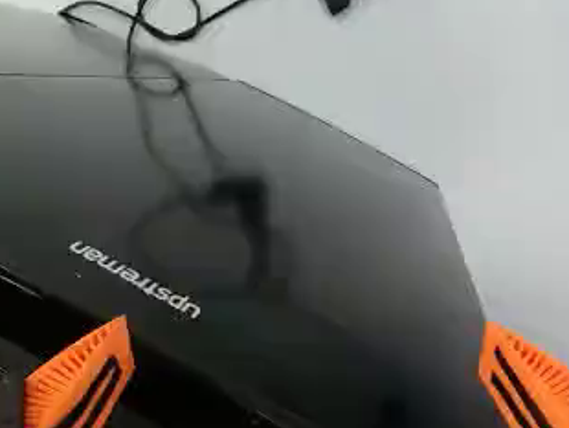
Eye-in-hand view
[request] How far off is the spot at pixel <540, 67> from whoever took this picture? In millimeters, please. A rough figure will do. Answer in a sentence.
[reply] The spot at pixel <540, 67> is at a depth of 794mm.
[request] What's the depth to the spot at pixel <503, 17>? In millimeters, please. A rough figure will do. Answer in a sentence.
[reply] Measured from the camera, the spot at pixel <503, 17> is 790mm away.
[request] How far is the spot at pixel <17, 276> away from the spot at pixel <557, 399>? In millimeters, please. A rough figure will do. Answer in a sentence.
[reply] The distance separating the spot at pixel <17, 276> and the spot at pixel <557, 399> is roughly 222mm.
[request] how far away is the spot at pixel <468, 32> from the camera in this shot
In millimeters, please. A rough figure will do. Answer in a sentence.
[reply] The camera's distance to the spot at pixel <468, 32> comes out to 809mm.
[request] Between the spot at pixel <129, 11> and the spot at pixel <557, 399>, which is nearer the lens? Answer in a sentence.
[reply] In the comparison between the spot at pixel <557, 399> and the spot at pixel <129, 11>, the closer to the camera is the spot at pixel <557, 399>.
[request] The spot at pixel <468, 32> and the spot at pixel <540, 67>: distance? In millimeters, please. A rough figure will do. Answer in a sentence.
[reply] The direct distance between the spot at pixel <468, 32> and the spot at pixel <540, 67> works out to 145mm.
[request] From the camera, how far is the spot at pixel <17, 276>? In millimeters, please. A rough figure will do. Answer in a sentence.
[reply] The camera's distance to the spot at pixel <17, 276> comes out to 207mm.
